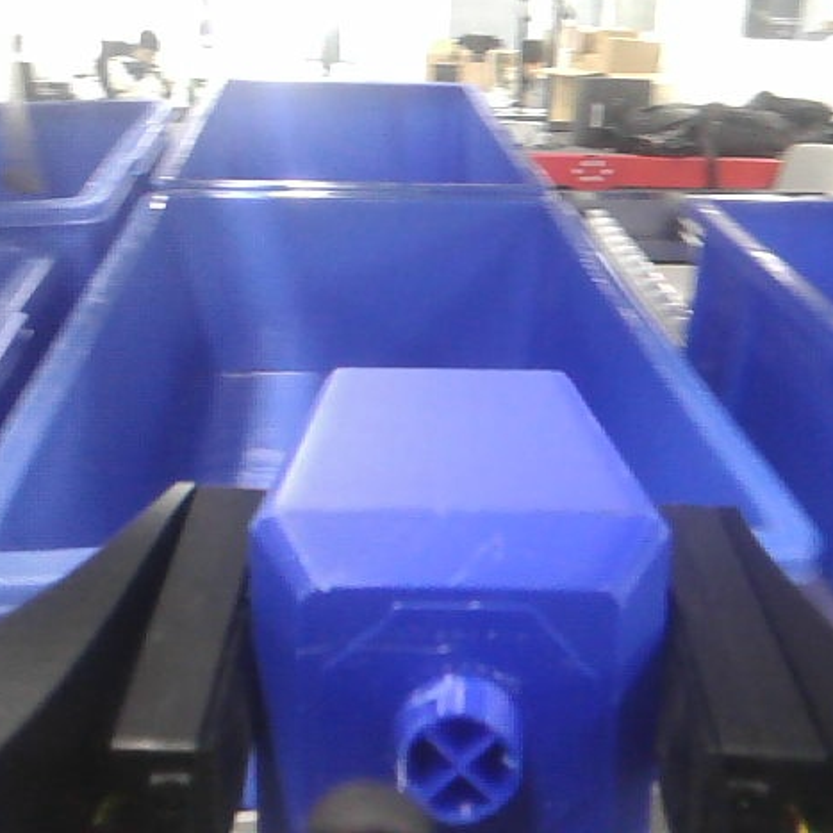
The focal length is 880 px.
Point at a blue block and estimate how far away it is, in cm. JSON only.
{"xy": [461, 546], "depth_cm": 8.5}
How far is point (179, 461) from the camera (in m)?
0.664
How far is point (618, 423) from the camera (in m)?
0.569
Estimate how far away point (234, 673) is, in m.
0.086
